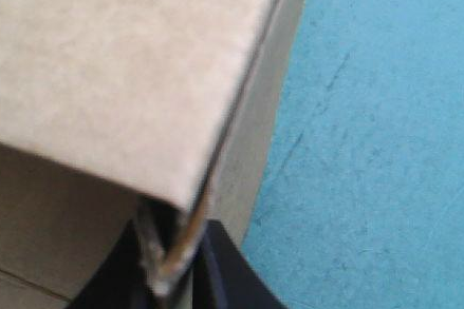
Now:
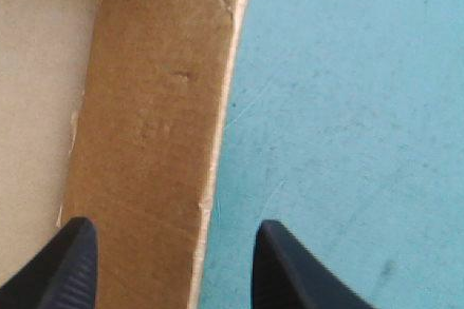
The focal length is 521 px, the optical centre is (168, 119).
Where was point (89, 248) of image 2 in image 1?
on the gripper
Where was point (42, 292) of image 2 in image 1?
on the gripper
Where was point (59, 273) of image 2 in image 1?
on the gripper
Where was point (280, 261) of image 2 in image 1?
on the gripper
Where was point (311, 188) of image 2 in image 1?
out of view
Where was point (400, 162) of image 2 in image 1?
out of view
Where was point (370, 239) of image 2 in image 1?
out of view
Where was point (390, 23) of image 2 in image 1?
out of view
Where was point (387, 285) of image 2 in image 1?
out of view
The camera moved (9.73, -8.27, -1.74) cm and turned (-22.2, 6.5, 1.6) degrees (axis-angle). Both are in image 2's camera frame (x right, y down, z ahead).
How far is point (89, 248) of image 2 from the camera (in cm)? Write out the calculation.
Match in image 1: it moves with the camera, so can't triangulate
Depth ~ 10.9 cm
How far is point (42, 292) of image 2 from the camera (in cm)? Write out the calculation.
Match in image 1: it moves with the camera, so can't triangulate
Depth ~ 8.5 cm
